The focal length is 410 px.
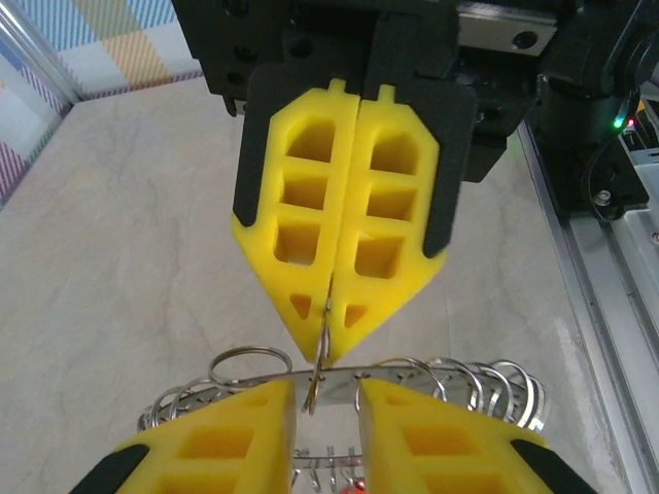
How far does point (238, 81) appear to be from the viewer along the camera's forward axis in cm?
12.5

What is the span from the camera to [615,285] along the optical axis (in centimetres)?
31.0

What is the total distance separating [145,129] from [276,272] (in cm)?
62.1

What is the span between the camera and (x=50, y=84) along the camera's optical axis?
73.6cm

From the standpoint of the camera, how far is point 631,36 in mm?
279

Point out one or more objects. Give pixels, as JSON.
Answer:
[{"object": "keys", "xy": [463, 383]}, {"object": "keyring", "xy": [325, 340]}]

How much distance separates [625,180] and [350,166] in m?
0.367

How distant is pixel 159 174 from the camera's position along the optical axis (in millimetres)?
543

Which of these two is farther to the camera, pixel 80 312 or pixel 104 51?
pixel 104 51

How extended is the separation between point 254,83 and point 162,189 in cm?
47.2

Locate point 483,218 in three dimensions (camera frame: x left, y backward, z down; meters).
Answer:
(-0.148, -0.375, -0.028)

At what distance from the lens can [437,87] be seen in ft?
0.294

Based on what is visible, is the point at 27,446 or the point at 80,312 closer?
the point at 27,446

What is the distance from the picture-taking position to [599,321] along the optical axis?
0.298 meters

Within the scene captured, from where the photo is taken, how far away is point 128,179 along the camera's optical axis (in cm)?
55.5

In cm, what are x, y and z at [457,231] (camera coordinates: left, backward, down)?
(-12.4, -37.4, -1.6)

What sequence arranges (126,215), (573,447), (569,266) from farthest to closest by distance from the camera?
(126,215) > (569,266) > (573,447)

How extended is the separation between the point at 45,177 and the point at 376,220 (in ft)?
2.265
